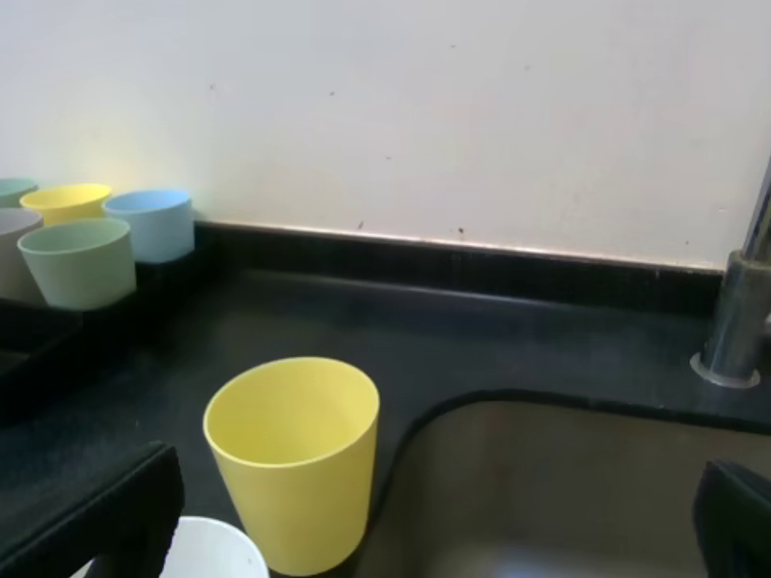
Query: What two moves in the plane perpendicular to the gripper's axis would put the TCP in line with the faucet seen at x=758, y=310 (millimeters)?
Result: Right by 207 millimeters, down by 102 millimeters.
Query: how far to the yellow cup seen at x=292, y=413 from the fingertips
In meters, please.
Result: 0.187 meters.
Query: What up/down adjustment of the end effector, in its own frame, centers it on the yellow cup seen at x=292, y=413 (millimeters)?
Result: Down by 105 millimeters.
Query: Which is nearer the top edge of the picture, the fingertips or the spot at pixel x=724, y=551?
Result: The fingertips.
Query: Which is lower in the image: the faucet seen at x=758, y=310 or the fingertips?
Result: The fingertips.
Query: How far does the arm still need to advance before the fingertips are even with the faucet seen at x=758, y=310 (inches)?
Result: 9.4 inches.
